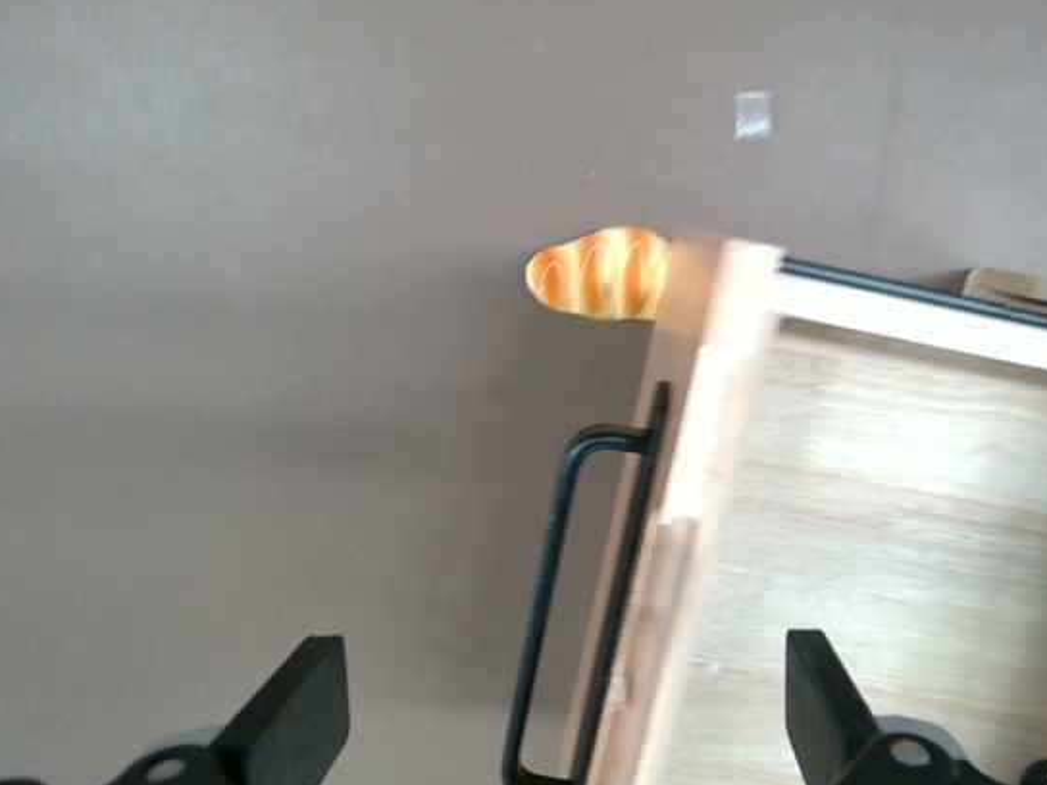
### In a depth map from this camera where larger values mean farther, would the roll have a smaller value than the handle?
no

### If you pan a magnifier downward starting at the photo's top edge, which of the roll or the handle does it pass over first?
the roll

